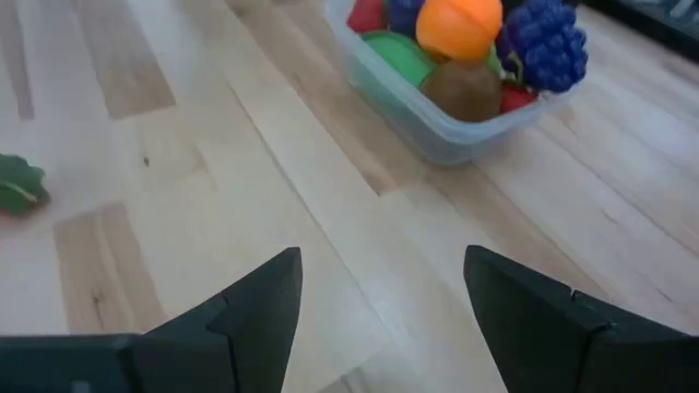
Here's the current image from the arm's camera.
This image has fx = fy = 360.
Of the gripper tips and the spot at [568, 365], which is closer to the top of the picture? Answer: The gripper tips are nearer the top of the picture than the spot at [568, 365].
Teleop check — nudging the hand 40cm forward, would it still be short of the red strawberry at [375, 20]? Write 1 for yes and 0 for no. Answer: 0
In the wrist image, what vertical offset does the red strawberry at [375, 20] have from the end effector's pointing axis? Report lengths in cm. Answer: Around 9cm up, I think.
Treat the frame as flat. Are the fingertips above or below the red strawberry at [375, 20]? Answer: In the frame, the fingertips are below the red strawberry at [375, 20].
